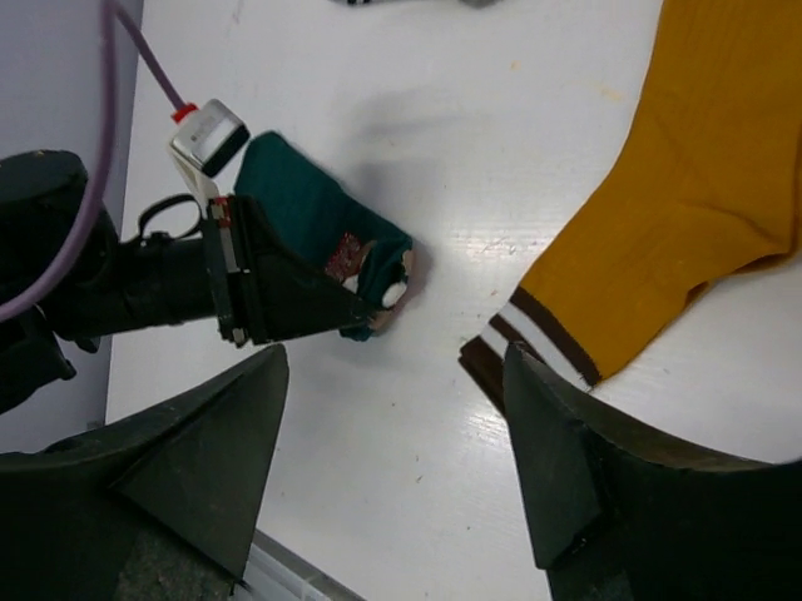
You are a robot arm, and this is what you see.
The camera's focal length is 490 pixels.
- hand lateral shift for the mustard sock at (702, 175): 14.9 centimetres to the right
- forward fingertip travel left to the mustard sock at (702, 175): 12.3 centimetres
